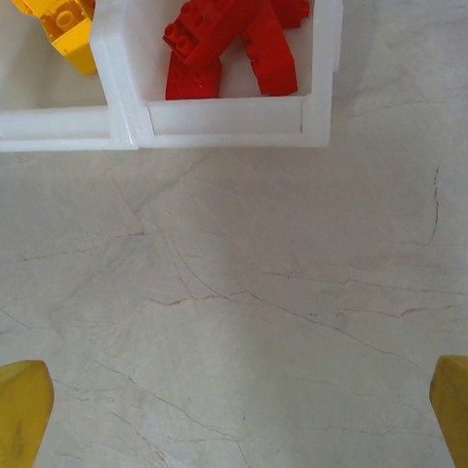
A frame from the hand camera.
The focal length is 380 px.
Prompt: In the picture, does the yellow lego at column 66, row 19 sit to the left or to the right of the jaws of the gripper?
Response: Left

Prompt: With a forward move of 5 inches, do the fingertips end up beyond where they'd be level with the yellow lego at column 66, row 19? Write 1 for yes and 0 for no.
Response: 0

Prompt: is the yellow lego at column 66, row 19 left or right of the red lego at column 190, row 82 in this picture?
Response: Left

